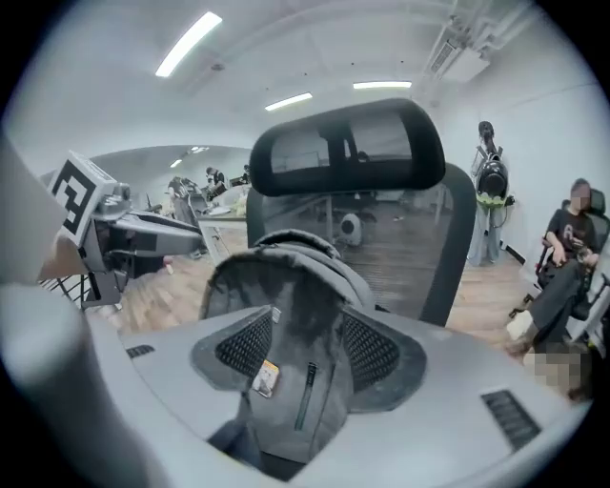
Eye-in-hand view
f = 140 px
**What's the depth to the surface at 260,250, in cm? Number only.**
21.0

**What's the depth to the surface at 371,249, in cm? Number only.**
26.5

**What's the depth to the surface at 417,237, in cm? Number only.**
22.9

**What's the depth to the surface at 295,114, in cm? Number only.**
388.7

